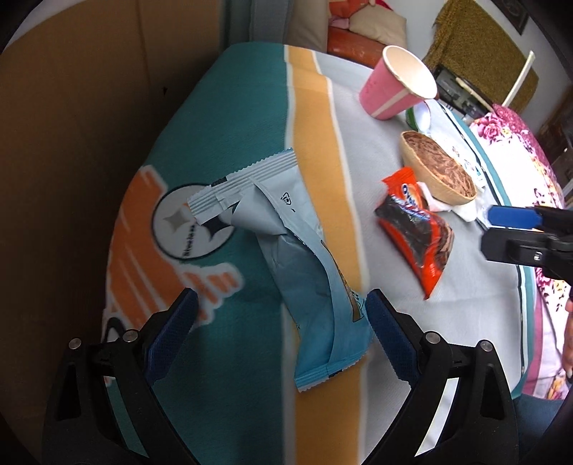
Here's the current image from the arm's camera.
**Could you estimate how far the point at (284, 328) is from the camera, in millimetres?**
118 millimetres

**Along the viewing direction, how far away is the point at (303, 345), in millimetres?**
108 millimetres

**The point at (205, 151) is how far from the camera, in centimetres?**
16.4 centimetres

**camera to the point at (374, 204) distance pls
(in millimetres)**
171 millimetres

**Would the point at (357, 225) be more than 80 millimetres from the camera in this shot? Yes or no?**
yes

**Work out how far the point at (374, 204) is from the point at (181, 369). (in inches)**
7.2 inches

